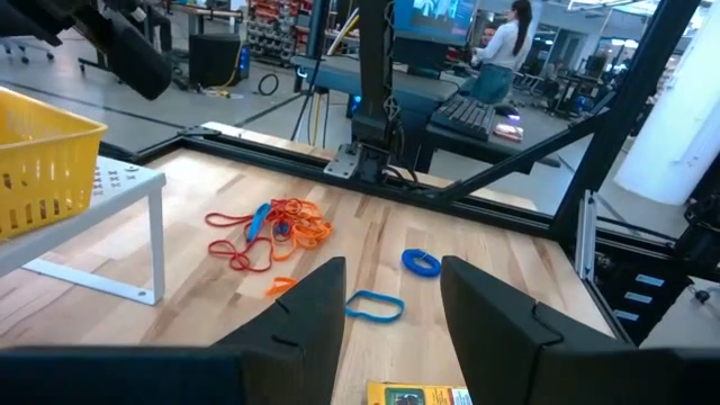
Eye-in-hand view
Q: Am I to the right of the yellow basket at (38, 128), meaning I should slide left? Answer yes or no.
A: yes
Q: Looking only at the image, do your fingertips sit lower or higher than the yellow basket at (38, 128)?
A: lower
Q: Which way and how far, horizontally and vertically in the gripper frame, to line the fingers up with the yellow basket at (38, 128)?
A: 23 centimetres left / 2 centimetres up
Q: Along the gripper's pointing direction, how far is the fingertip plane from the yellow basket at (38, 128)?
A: 15 centimetres
